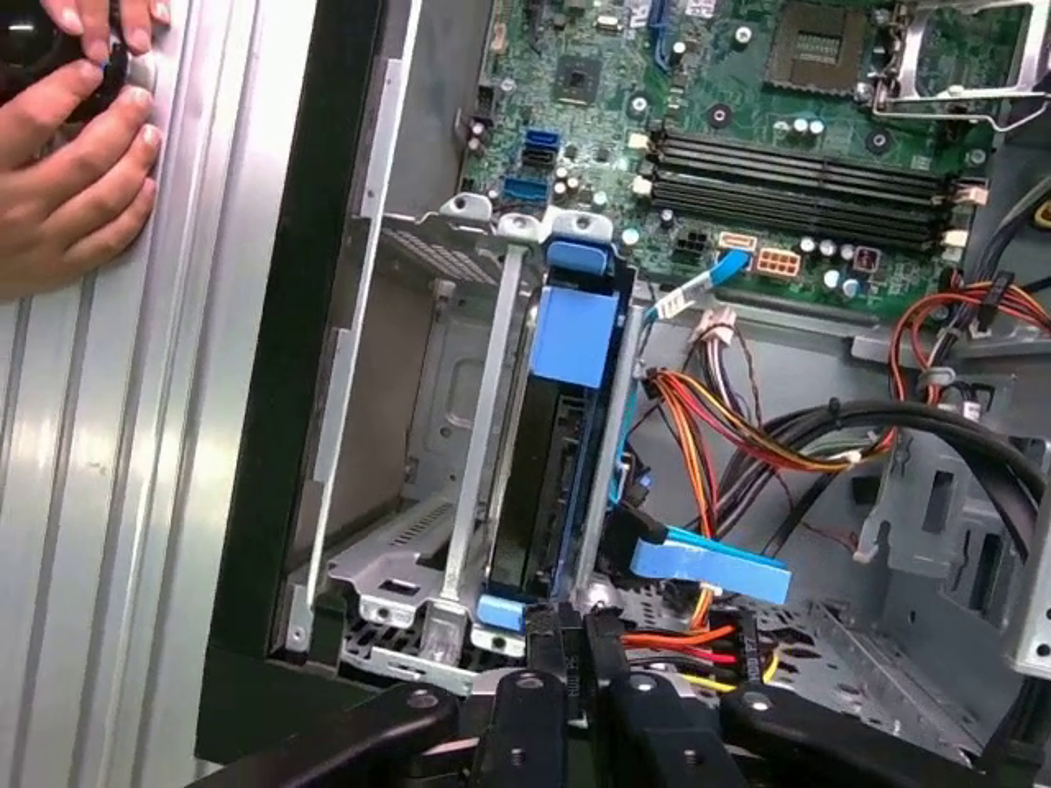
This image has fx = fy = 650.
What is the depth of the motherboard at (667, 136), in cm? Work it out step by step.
Actual size ≈ 24.5 cm
Edge pixels: (470, 113), (983, 173)
Apparent size = √((983 - 470)² + (173 - 113)²) = 516 px
Depth = focal length × actual size / apparent size = 650 × 24.5 / 516 = 30.9 cm
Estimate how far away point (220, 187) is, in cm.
36.5
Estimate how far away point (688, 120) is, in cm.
31.6
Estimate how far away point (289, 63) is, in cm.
35.8
